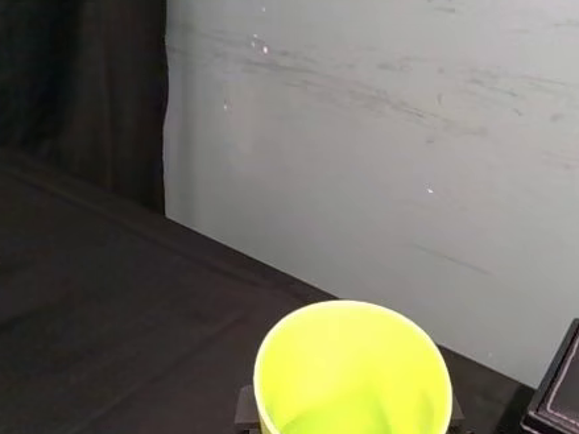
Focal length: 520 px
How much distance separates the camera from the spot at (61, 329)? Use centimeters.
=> 46.2
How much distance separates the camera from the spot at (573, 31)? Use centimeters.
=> 55.9
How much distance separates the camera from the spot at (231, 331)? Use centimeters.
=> 47.7
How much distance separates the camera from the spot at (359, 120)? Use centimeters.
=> 75.8
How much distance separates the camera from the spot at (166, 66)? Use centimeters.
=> 85.7
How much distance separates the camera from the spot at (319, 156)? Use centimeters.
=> 82.1
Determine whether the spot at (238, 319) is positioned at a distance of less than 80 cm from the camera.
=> Yes.
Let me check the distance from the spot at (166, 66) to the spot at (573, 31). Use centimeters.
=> 58.8
